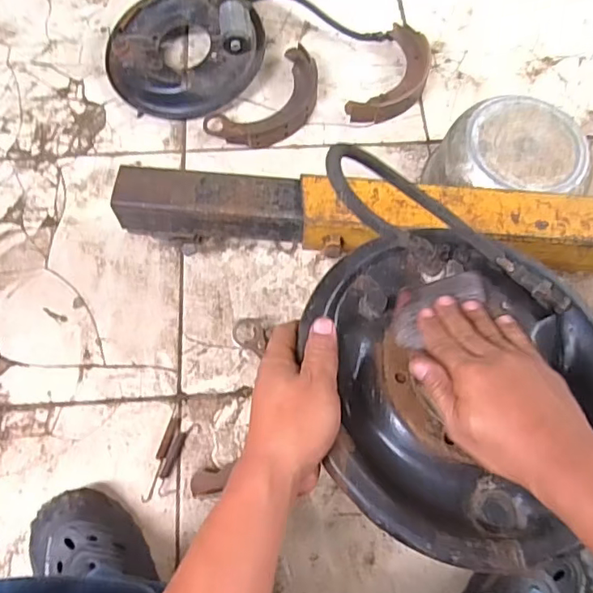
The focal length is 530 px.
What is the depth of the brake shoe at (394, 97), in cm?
92.3
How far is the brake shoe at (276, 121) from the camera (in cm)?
90.3
